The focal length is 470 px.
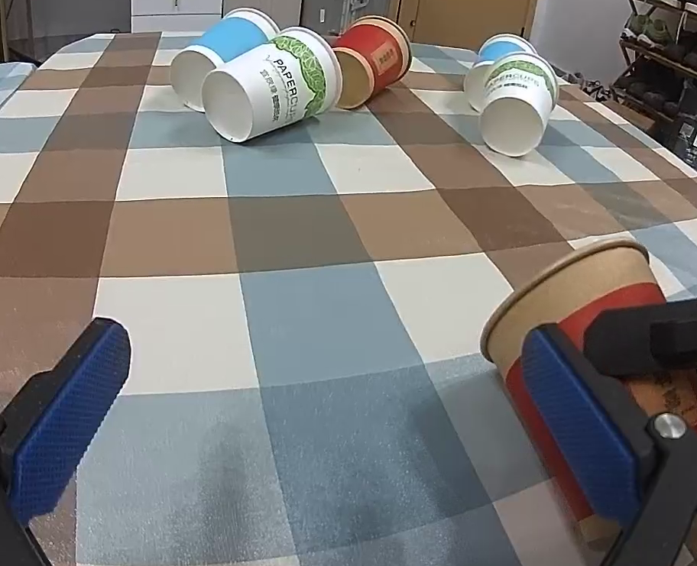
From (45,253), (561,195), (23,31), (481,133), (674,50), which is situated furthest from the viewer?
(23,31)

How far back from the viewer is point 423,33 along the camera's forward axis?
86.33 inches

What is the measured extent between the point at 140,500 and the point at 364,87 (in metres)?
0.338

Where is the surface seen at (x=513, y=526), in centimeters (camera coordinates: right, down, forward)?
(5.5, 8.5, 13.8)

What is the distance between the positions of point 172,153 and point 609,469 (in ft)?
0.958

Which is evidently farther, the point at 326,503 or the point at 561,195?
the point at 561,195

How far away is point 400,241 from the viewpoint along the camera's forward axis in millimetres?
249

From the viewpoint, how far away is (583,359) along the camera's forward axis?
0.317ft

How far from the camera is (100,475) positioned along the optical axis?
0.129 m

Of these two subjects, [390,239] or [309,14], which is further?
[309,14]

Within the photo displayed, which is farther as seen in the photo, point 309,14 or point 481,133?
point 309,14

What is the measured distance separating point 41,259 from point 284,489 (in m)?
0.156

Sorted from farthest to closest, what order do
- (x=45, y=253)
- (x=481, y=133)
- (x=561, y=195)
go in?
(x=481, y=133), (x=561, y=195), (x=45, y=253)

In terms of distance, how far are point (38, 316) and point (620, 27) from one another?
2.502 metres

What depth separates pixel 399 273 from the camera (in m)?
0.228

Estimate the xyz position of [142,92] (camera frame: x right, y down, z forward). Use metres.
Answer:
(-0.180, -0.160, 0.355)

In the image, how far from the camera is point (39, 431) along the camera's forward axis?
70 mm

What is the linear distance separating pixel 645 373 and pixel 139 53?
53.0 cm

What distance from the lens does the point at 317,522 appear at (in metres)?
0.134

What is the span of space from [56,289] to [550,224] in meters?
0.282

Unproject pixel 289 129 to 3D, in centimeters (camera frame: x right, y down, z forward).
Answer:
(-4.4, -11.4, 33.4)

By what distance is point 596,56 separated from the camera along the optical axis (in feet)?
6.497

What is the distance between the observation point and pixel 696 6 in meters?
1.119
